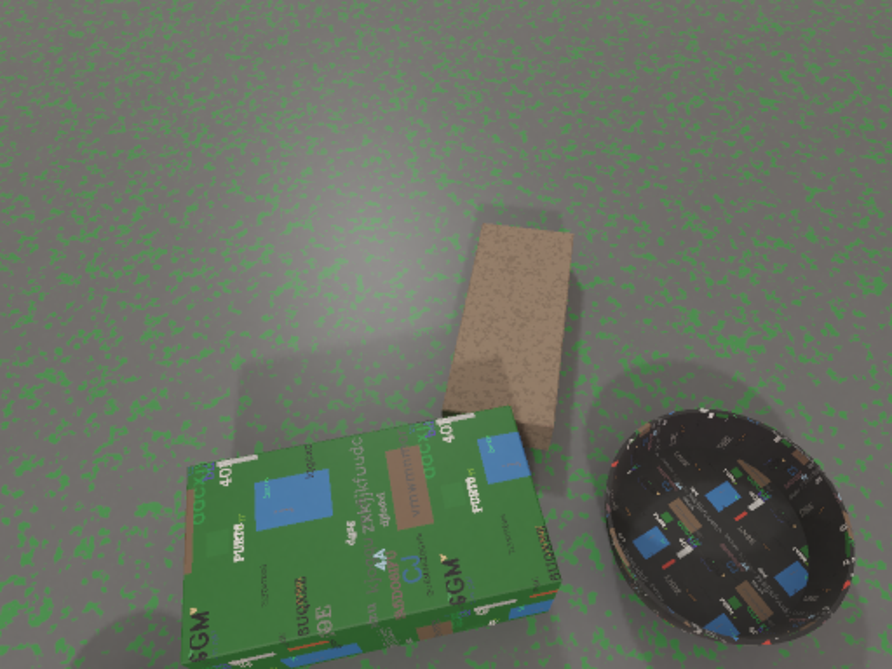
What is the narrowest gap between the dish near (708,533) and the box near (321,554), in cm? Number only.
3.5
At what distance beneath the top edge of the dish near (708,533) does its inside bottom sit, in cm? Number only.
3.0
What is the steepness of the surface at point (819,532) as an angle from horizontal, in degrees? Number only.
77
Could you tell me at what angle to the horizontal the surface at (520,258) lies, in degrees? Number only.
0
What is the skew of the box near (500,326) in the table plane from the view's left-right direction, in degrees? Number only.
79
